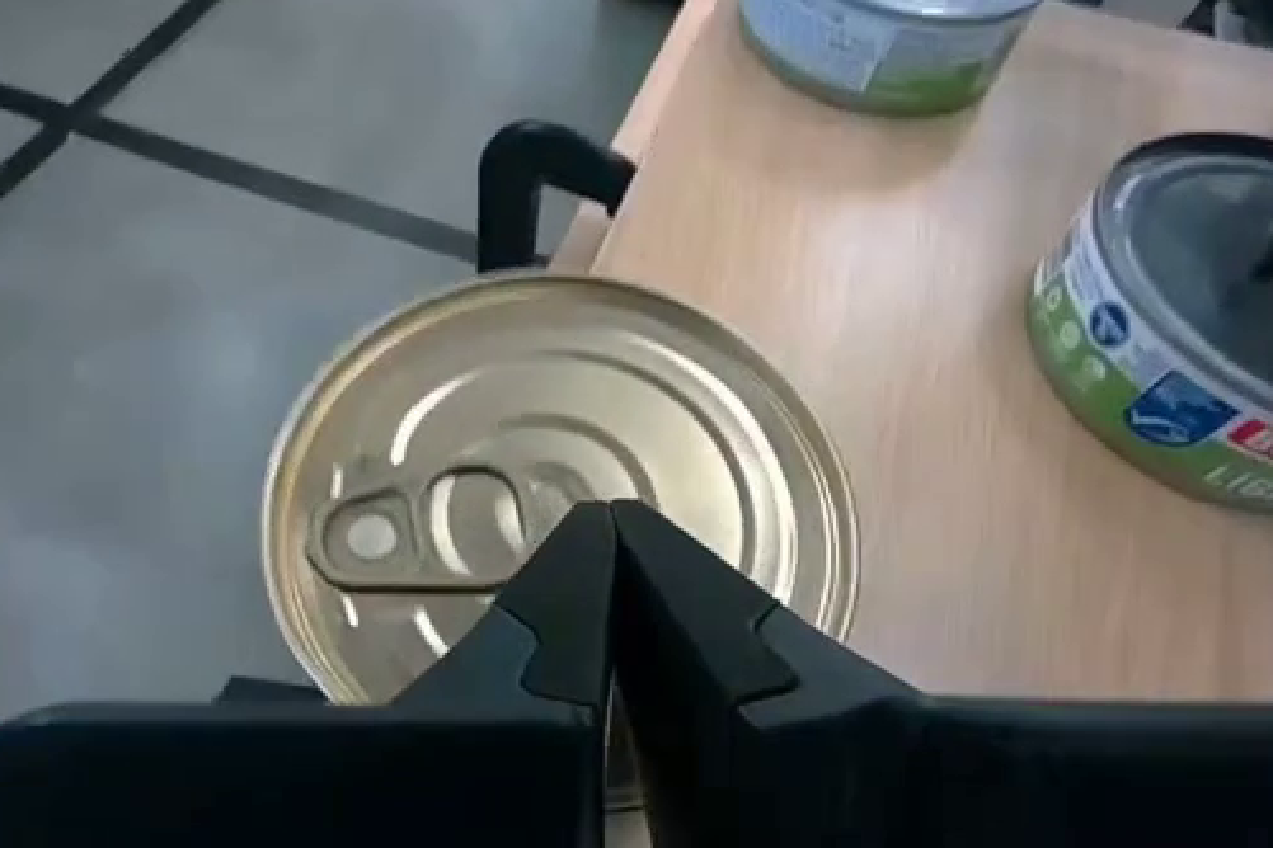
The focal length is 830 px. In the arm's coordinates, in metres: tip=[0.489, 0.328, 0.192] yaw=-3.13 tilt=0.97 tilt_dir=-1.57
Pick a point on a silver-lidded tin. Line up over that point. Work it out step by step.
Silver-lidded tin: pixel (882, 13)
Going straight down, the gripper lands at: (601, 649)
Error right in the picture ≈ 0.079 m
Error up in the picture ≈ 0.155 m
Picture right, in the arm's axes = (cos(yaw), sin(yaw)) = (cos(-3.13), sin(-3.13)) = (-1.000, -0.012)
Picture up, in the arm's axes = (-sin(yaw), cos(yaw)) = (0.012, -1.000)
Move = error right × picture right + error up × picture up = 0.079 × (-1.000, -0.012) + 0.155 × (0.012, -1.000) = (-0.077, -0.156) m
Goal = tip + move = (0.489, 0.328) + (-0.077, -0.156) = (0.412, 0.172) m
Length of the move = √((-0.077)² + (-0.156)²) = 0.174 m
Lined up before the move (within 0.02 m)? 0.174 ≥ 0.02, so no
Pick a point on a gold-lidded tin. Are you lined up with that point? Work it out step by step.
Gold-lidded tin: pixel (545, 392)
Going straight down, the gripper lands at: (601, 649)
Error right in the picture ≈ -0.010 m
Error up in the picture ≈ 0.041 m
Picture right, in the arm's axes = (cos(yaw), sin(yaw)) = (cos(-3.13), sin(-3.13)) = (-1.000, -0.012)
Picture up, in the arm's axes = (-sin(yaw), cos(yaw)) = (0.012, -1.000)
Move = error right × picture right + error up × picture up = -0.010 × (-1.000, -0.012) + 0.041 × (0.012, -1.000) = (0.010, -0.041) m
Goal = tip + move = (0.489, 0.328) + (0.010, -0.041) = (0.499, 0.287) m
Length of the move = √(0.010² + (-0.041)²) = 0.042 m
Lined up (within 0.02 m)? 0.042 ≥ 0.02, so no
